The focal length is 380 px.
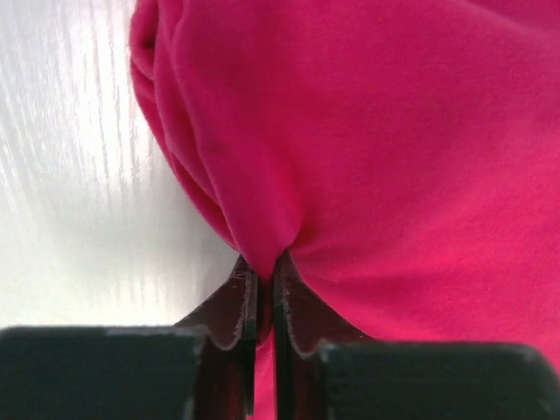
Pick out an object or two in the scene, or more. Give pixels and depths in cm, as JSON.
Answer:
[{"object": "cloth", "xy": [417, 149], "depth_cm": 12.8}]

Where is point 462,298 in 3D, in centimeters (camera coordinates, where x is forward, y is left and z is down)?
(15.8, -7.6, 3.7)

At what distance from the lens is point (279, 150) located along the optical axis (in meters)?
0.12

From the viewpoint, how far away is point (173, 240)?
0.14 metres

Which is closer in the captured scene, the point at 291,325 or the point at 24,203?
the point at 291,325

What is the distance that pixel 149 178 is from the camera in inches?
5.15

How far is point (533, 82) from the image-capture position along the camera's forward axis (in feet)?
0.40

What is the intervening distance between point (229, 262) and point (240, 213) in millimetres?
41

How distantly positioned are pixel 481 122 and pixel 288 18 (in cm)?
7.1

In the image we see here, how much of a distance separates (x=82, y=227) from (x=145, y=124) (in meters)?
0.05

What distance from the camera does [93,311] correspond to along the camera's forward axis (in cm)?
15.4

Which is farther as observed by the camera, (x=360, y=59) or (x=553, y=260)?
(x=553, y=260)

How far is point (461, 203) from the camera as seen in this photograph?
138mm

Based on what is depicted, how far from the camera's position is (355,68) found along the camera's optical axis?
0.380 ft

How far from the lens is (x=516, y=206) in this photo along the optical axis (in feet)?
0.47

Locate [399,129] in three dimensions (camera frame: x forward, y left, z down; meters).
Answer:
(0.125, -0.039, -0.026)

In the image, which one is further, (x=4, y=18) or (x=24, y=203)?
(x=24, y=203)
